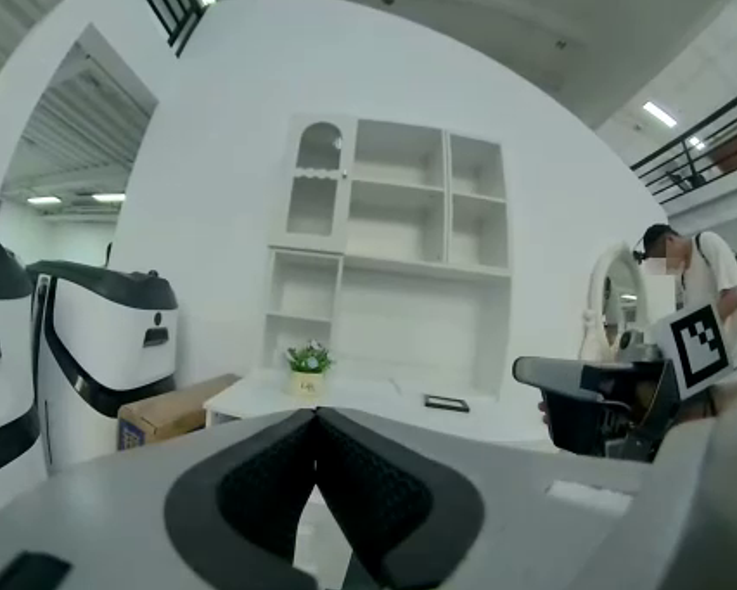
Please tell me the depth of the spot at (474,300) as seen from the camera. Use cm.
approximately 129 cm
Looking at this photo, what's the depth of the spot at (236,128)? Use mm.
approximately 1229 mm
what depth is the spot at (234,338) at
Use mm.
approximately 1162 mm
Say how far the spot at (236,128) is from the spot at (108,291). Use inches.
approximately 47 in
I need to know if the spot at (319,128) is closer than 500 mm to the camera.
no
